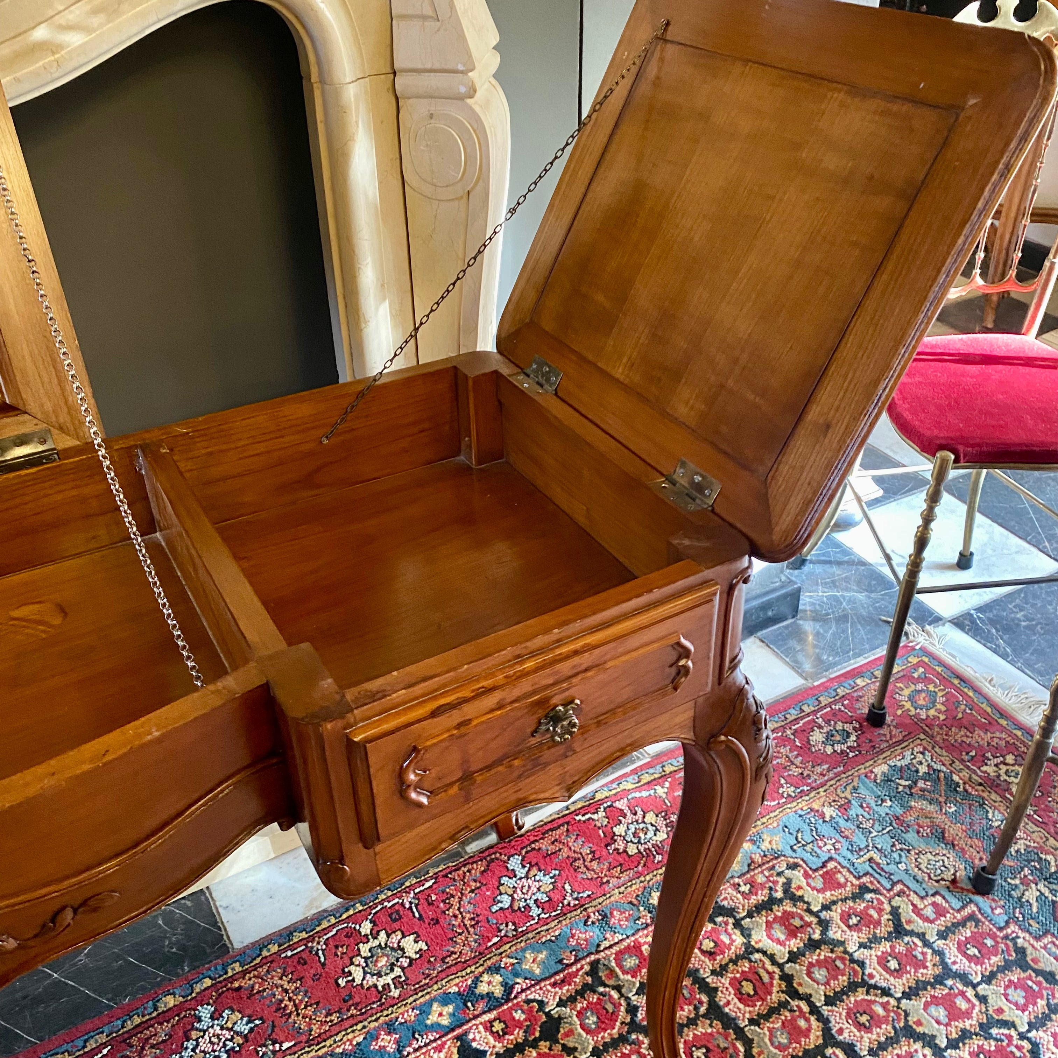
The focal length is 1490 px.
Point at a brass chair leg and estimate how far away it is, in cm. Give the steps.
Position in the image: (911, 581)
Opposite edges: (871, 725), (945, 452)
Size in the image = sqrt((945 - 871)**2 + (725 - 452)**2) = 283 px
Actual size ~ 34.2 cm
Distance from the camera = focal length * actual size / size in the image = 1490 * 34.2 / 283 = 180.1 cm
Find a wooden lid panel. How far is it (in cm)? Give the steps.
Position in the image: (736, 239)
Opposite edges: (641, 395), (832, 84)
Size in the image = sqrt((832 - 641)**2 + (395 - 84)**2) = 365 px
Actual size ~ 29.7 cm
Distance from the camera = focal length * actual size / size in the image = 1490 * 29.7 / 365 = 121.2 cm
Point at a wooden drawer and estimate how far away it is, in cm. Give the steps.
Position in the image: (530, 719)
Opposite edges: (359, 802), (714, 627)
Size in the image = sqrt((714 - 359)**2 + (802 - 627)**2) = 396 px
Actual size ~ 29.2 cm
Distance from the camera = focal length * actual size / size in the image = 1490 * 29.2 / 396 = 109.9 cm
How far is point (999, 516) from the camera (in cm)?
240.5
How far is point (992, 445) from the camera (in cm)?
170.0
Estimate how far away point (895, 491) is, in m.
2.497
